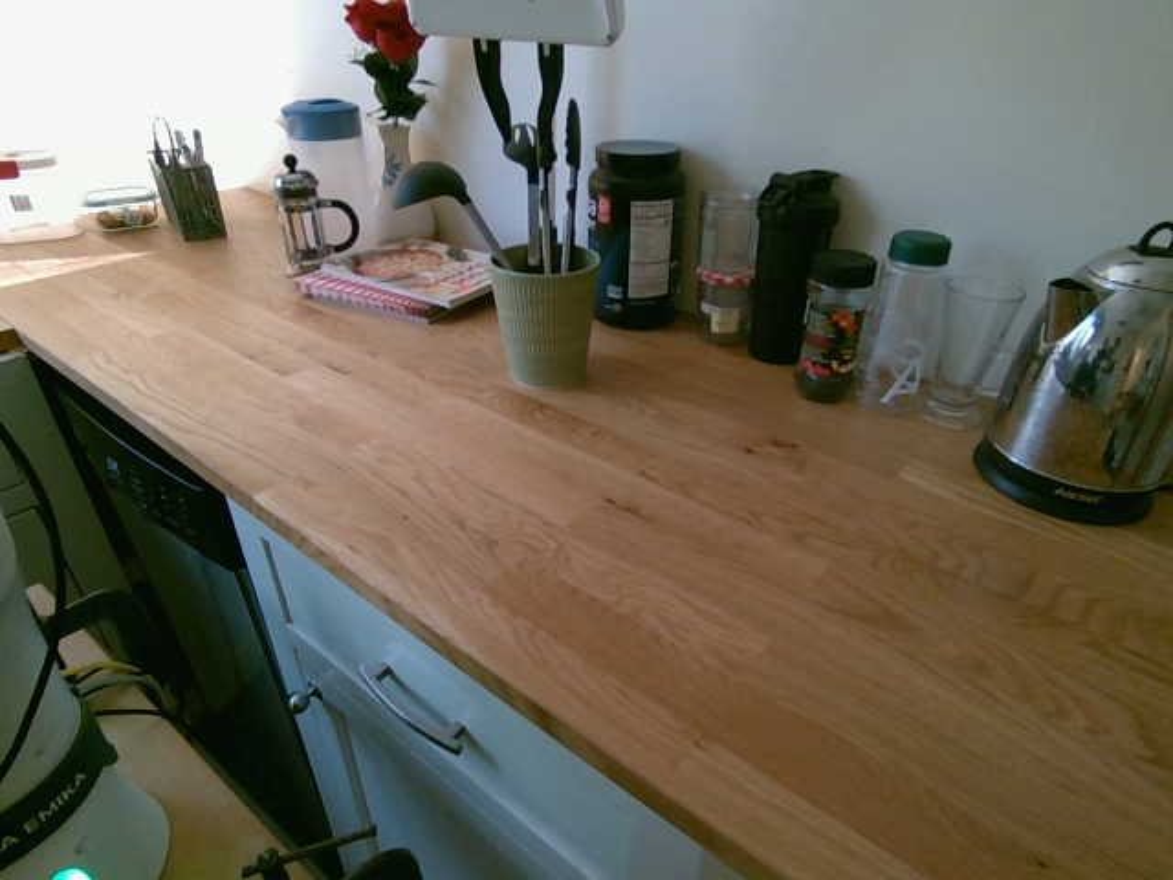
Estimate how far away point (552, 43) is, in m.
0.66
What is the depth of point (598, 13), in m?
0.63
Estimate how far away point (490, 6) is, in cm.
65.1
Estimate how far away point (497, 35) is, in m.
0.67
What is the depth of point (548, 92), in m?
0.70
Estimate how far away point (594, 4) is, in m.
0.63
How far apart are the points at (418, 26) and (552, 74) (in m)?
0.13
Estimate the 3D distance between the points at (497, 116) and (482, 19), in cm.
8.8
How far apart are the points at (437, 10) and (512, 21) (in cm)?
7.3
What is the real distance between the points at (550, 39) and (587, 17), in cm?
4.0
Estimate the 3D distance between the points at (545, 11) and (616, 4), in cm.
6.5
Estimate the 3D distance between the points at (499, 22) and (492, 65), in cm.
4.1
